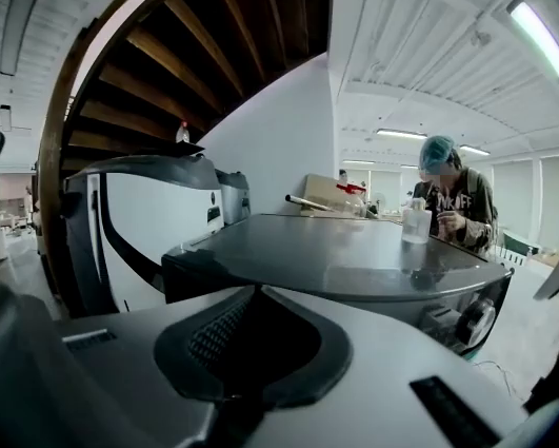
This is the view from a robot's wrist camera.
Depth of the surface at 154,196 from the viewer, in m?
About 0.354 m
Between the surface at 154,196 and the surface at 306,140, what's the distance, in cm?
About 147.5 cm
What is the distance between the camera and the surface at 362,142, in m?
About 3.756 m
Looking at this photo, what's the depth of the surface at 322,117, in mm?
About 1396 mm
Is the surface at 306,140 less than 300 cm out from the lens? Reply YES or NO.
YES
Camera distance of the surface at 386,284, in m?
About 0.162 m
